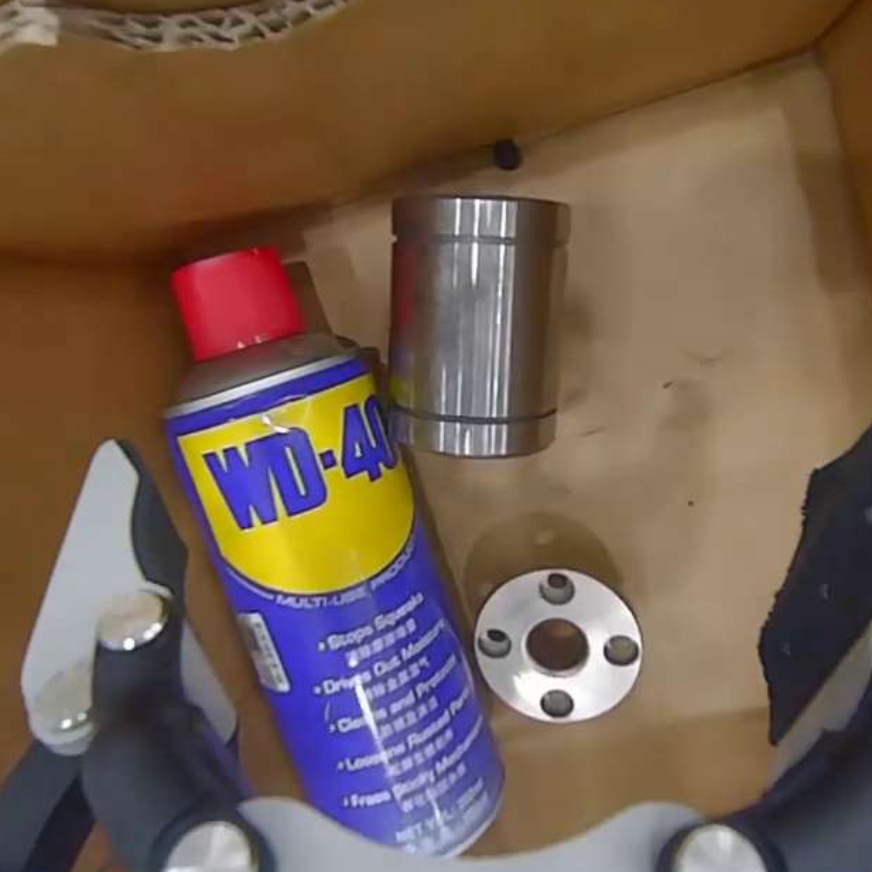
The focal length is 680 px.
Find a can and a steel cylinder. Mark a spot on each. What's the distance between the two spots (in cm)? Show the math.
Can: at (335, 551), depth ≈ 18.7 cm
Steel cylinder: at (471, 327), depth ≈ 17.7 cm
Gap across the image ≈ 7.1 cm
Depth gap = 18.7 − 17.7 = 1.0 cm
Straight-line distance = √(gap across the image² + depth gap²) = √(7.1² + 1.0²) = 7.2 cm
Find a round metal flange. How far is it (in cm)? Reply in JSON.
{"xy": [560, 646], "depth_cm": 22.9}
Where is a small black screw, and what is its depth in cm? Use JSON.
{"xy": [508, 149], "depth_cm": 20.6}
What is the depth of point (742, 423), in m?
0.22
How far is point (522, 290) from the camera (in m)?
0.18
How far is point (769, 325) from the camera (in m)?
0.21
